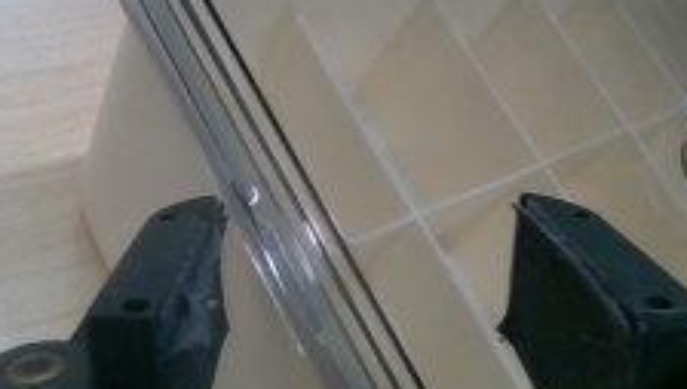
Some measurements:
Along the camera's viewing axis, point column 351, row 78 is 22.8 centimetres out.
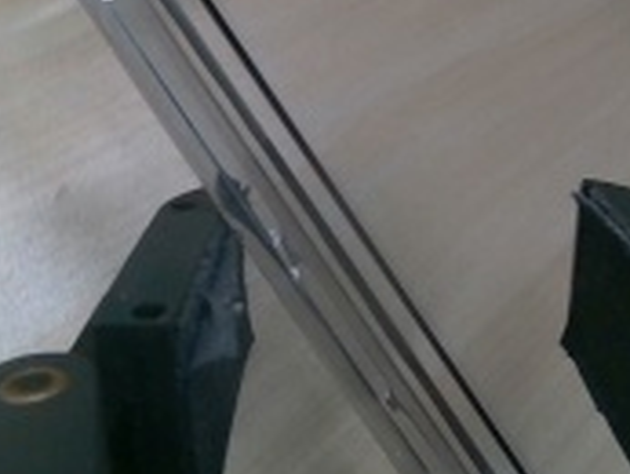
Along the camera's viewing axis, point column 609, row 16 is 17.8 centimetres out.
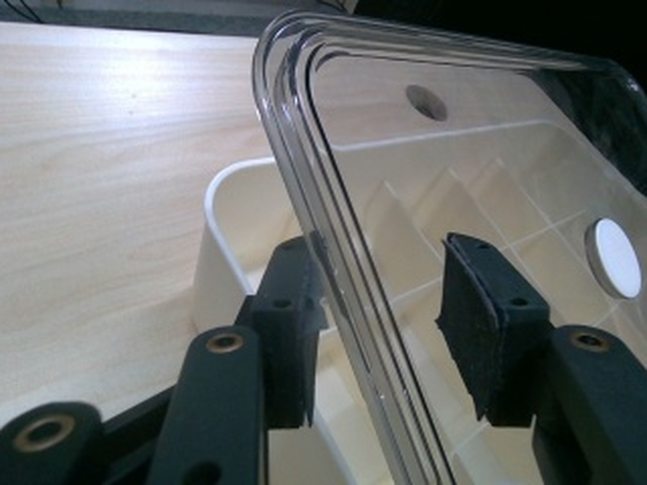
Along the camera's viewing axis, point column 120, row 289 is 20.3 centimetres out.
